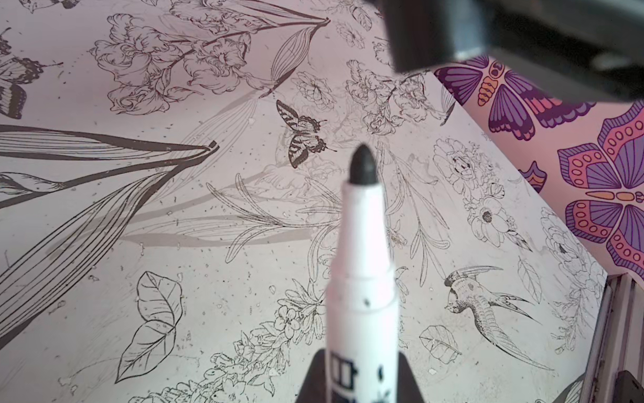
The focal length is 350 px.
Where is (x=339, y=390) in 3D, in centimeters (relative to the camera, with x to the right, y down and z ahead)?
(0.3, 3.1, 6.5)

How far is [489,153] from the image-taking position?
578 millimetres

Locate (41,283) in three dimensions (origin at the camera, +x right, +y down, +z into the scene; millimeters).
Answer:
(-175, 47, 249)

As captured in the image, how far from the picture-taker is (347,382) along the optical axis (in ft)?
0.212

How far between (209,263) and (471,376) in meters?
0.264

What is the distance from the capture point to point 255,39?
46.1cm

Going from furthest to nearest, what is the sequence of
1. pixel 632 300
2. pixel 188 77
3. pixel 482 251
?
pixel 632 300 → pixel 482 251 → pixel 188 77

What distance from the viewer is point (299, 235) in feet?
1.124

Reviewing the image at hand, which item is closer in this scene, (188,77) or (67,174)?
(67,174)

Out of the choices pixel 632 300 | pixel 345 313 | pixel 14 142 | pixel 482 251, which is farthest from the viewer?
pixel 632 300

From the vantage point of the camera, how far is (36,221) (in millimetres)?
264

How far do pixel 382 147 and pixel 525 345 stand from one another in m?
0.277

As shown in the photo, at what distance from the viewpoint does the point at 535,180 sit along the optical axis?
2.039 ft

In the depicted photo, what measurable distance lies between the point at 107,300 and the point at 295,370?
0.452ft

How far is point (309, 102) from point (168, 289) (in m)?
0.262

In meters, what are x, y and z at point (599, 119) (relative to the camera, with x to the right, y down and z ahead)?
(0.450, -0.123, 0.519)

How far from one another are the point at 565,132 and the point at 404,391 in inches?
25.55

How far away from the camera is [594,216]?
1.880ft

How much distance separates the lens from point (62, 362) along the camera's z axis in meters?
0.234

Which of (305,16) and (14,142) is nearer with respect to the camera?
(14,142)

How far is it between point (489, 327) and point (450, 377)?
0.275 feet

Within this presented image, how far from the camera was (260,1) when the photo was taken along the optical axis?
0.509 m

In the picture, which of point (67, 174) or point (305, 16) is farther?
point (305, 16)
